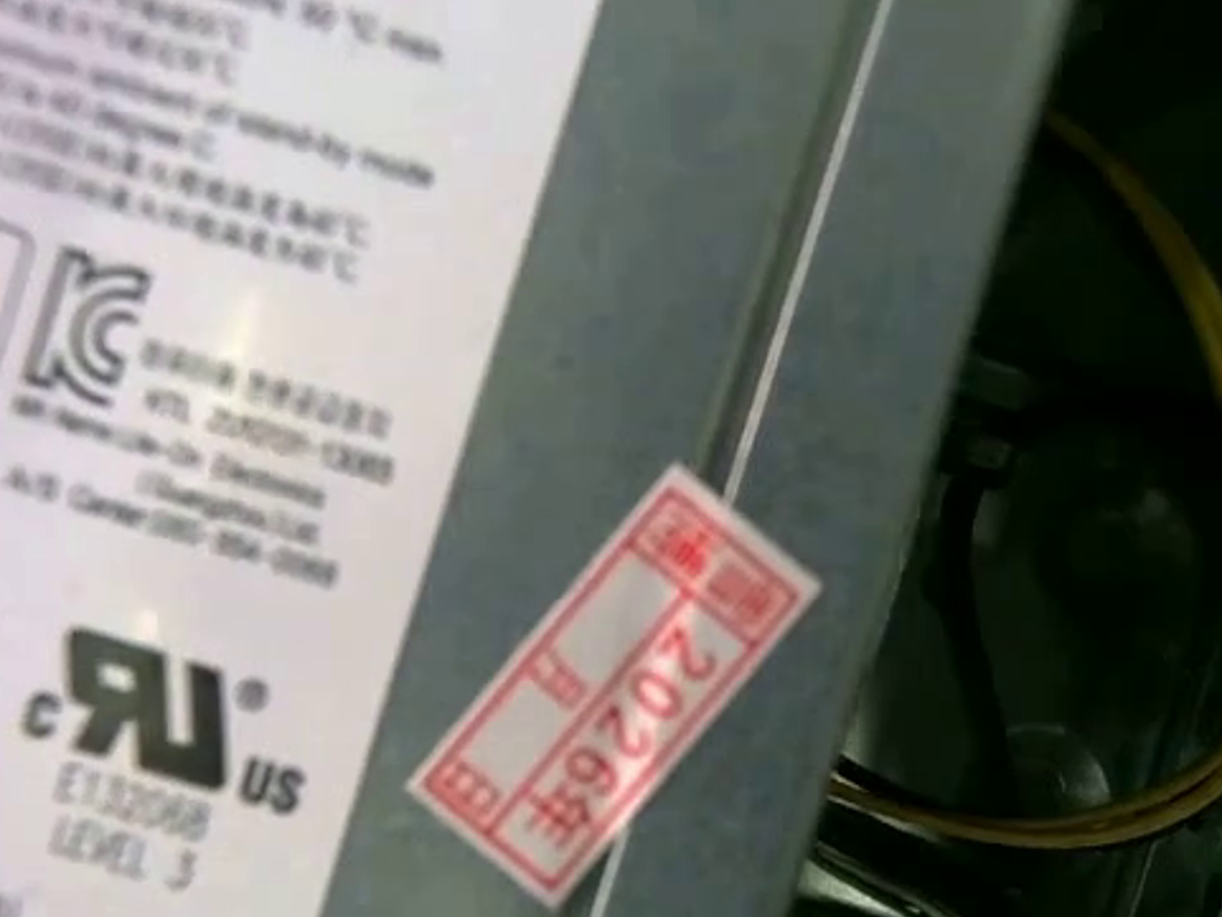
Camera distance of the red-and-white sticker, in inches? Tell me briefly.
1.4 in from the camera.
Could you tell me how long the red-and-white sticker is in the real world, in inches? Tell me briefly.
My estimate is 0.6 in.
